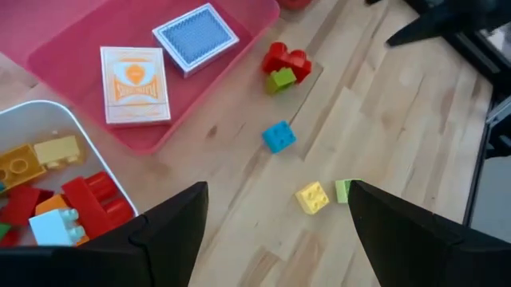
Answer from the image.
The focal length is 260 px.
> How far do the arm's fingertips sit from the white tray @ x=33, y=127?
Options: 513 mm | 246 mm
246 mm
